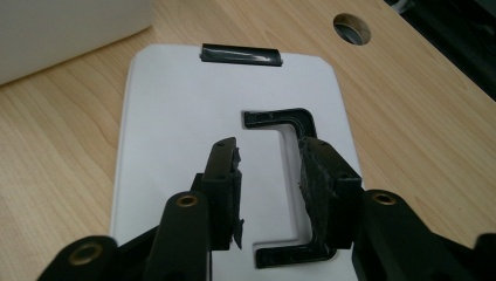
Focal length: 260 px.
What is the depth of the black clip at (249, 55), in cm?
22.1
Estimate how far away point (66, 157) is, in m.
0.18
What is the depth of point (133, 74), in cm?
18.9
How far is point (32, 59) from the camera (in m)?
0.19
